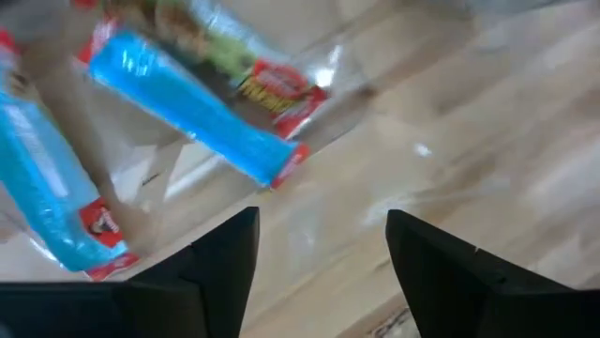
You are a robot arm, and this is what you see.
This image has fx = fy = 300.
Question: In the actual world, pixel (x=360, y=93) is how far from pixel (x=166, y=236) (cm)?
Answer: Close to 16.1 cm.

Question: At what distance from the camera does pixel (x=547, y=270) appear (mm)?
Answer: Close to 347 mm.

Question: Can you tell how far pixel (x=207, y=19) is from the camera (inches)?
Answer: 5.6 in, roughly.

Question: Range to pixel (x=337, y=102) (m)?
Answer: Depth: 0.205 m.

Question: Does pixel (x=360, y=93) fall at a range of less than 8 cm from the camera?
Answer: No

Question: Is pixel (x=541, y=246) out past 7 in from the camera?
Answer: Yes

